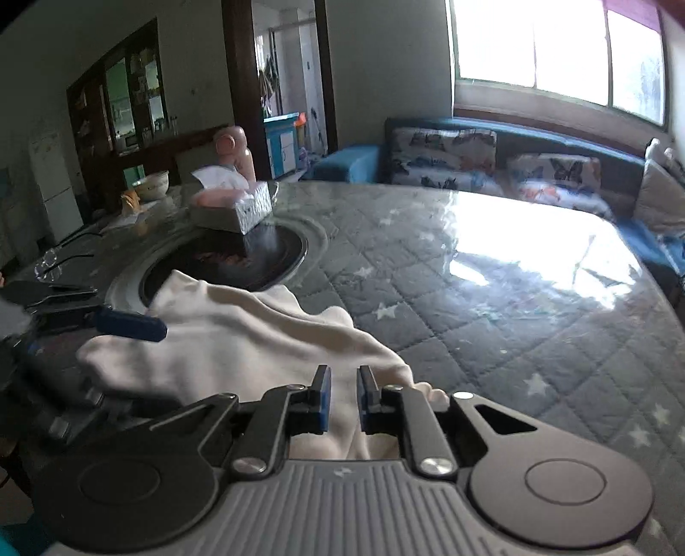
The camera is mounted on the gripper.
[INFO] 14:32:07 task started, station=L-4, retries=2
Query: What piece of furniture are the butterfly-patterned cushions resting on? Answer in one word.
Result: Sofa
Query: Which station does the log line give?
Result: Station L-4
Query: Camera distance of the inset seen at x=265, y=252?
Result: 16.2 inches
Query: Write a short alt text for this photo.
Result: A robot gripper faces a crumpled cream cloth on a grey star-patterned table, with a blue sofa by a bright window behind.
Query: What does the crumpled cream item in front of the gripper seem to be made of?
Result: It seems to be made of soft fabric.
